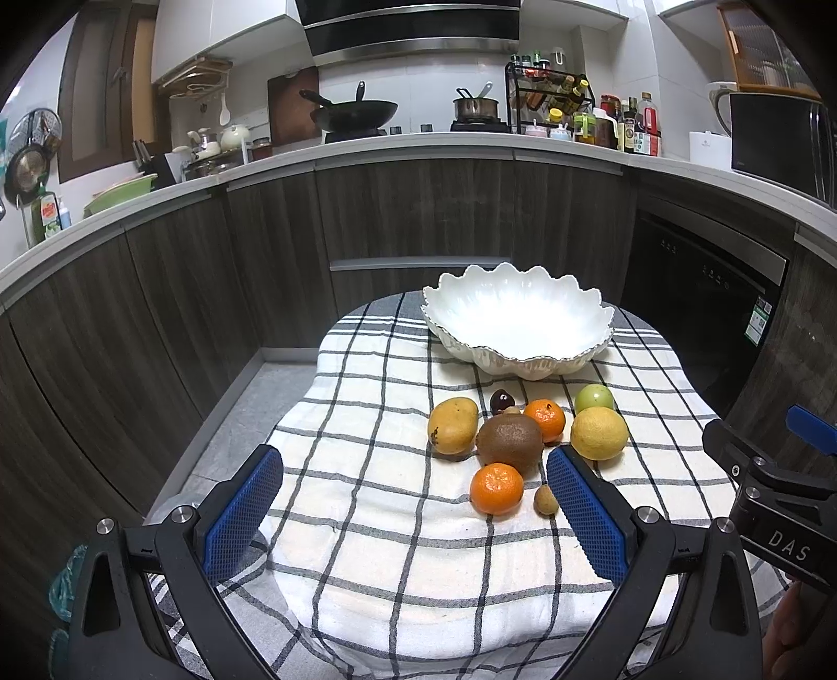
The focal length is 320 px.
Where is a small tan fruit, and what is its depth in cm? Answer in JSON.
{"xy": [451, 426], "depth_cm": 29.9}
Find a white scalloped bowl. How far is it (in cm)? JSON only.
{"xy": [530, 324], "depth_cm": 50.7}
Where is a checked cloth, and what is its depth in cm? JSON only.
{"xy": [373, 570], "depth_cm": 21.1}
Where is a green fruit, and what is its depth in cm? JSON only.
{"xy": [594, 395], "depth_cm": 30.9}
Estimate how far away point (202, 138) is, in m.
1.035
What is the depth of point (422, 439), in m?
0.330
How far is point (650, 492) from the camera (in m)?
0.236
